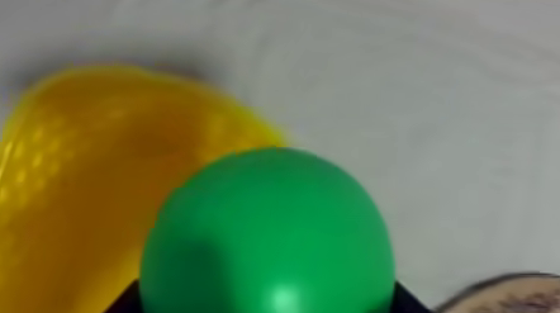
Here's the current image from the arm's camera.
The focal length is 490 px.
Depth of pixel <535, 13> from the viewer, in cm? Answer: It's 44.1 cm away.
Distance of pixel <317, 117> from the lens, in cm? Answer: 40.4 cm from the camera.
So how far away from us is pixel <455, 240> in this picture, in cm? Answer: Maybe 39.5 cm.
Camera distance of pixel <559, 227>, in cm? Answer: 40.7 cm.
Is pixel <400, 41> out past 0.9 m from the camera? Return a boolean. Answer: false
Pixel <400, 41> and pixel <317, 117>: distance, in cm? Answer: 10.9 cm
